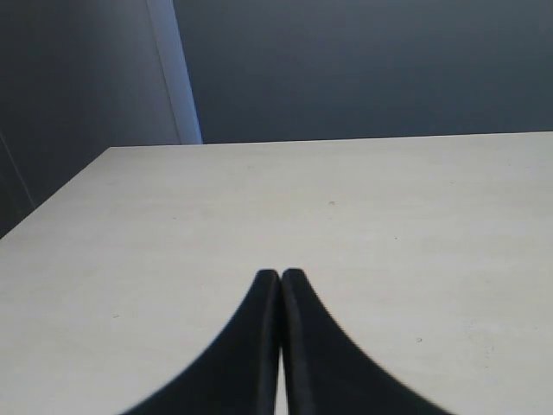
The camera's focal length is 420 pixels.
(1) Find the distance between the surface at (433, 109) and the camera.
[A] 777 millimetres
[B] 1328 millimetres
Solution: [A] 777 millimetres
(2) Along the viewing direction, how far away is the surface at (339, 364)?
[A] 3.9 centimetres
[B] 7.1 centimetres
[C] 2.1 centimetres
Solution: [B] 7.1 centimetres
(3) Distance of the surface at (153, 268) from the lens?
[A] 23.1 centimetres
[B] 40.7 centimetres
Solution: [B] 40.7 centimetres
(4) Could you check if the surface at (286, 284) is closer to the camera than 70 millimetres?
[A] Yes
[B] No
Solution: [B] No
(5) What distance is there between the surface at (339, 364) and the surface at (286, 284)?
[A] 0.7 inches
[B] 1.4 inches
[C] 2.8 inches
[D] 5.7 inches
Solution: [B] 1.4 inches
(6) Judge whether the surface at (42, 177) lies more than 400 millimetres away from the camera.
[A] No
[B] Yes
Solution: [B] Yes
